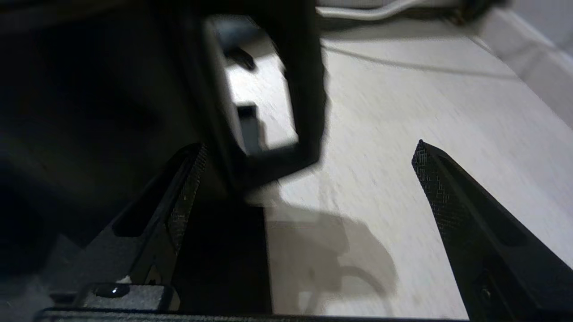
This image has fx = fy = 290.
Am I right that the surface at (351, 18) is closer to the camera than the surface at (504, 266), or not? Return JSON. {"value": false}
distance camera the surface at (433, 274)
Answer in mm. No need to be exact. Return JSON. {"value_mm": 224}
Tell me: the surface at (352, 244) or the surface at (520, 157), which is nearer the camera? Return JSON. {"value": "surface at (352, 244)"}
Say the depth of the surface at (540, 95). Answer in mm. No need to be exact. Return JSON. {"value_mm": 362}
